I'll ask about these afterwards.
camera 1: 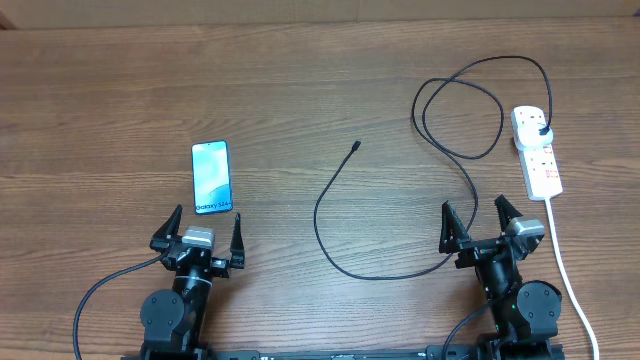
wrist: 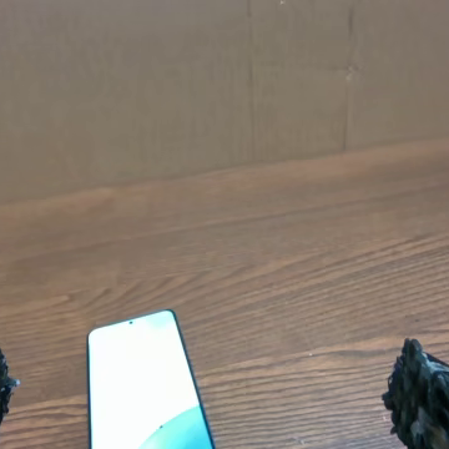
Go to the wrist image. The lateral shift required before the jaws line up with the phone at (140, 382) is 4.7 centimetres left.
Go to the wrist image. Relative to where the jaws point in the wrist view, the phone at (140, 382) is 15.5 centimetres down.
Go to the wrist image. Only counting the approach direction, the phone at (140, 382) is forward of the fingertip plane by 13.8 centimetres.
